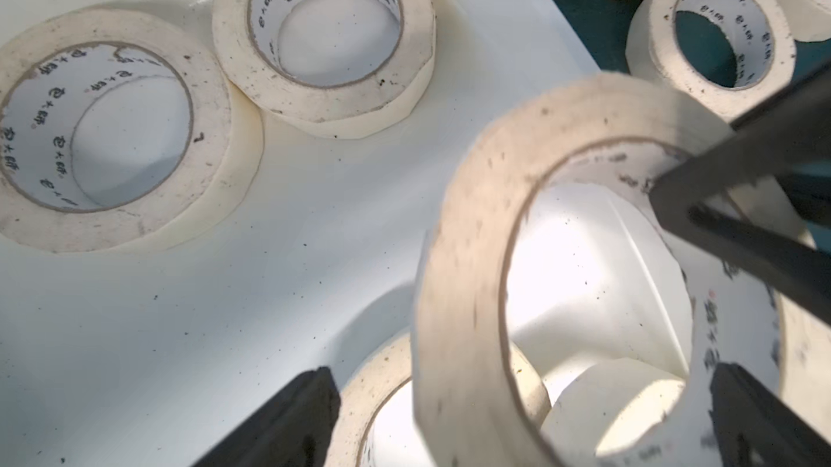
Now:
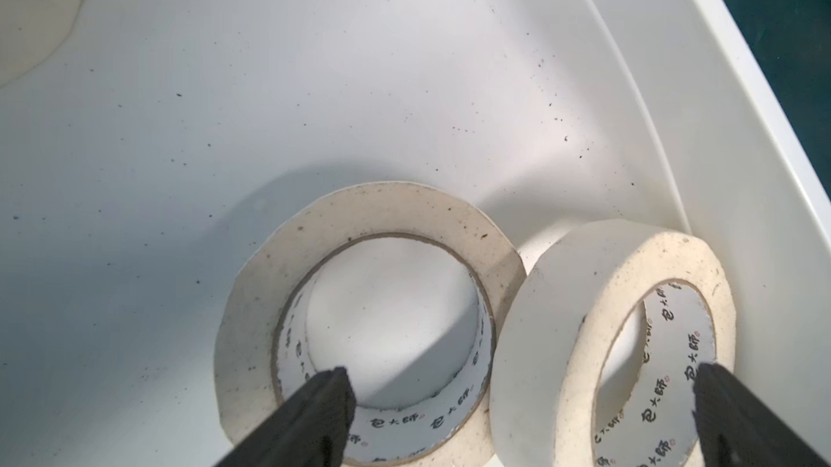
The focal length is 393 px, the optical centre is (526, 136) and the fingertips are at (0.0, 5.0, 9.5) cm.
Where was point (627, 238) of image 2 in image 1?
[631, 383]
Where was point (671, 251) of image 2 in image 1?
[666, 395]
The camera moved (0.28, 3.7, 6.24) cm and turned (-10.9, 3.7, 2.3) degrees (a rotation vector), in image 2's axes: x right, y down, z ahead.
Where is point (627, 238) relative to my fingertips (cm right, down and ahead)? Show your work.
In image 1: (631, 383)
Lens distortion: small, but non-square pixels can throw off triangulation
Depth by eye ≈ 14.9 cm
Right of the camera ≈ 3.9 cm
Down from the camera ≈ 3.6 cm
From the fingertips = (right, down, depth) − fingertips = (3.9, 3.6, 14.9) − (0.0, 5.0, 9.5) = (3.9, -1.4, 5.4) cm
Between the fingers? no
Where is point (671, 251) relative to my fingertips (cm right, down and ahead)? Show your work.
In image 1: (666, 395)
Lens distortion: small, but non-square pixels can throw off triangulation
Depth by eye ≈ 15.3 cm
Right of the camera ≈ 5.7 cm
Down from the camera ≈ 4.2 cm
From the fingertips = (right, down, depth) − fingertips = (5.7, 4.2, 15.3) − (0.0, 5.0, 9.5) = (5.7, -0.8, 5.8) cm
Between the fingers? no
